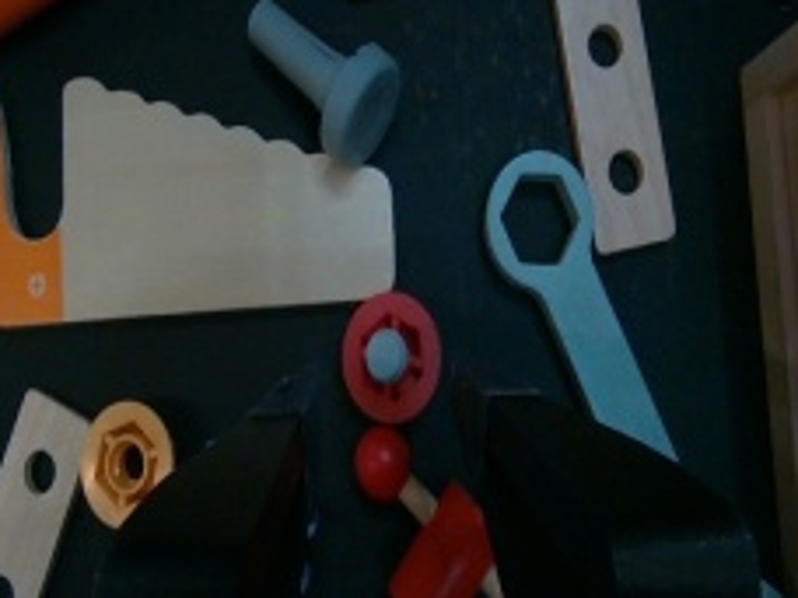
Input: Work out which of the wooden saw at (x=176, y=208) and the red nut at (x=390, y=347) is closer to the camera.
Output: The red nut.
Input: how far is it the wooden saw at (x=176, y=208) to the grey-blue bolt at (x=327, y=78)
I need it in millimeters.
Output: Approx. 66 mm.
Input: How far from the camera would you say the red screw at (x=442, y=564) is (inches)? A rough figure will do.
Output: Approx. 7 in.
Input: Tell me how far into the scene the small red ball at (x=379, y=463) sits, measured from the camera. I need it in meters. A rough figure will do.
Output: Approx. 0.18 m.
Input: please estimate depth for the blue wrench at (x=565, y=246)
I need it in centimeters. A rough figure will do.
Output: Approx. 19 cm.
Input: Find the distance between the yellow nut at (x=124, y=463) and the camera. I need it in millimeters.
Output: Approx. 195 mm.
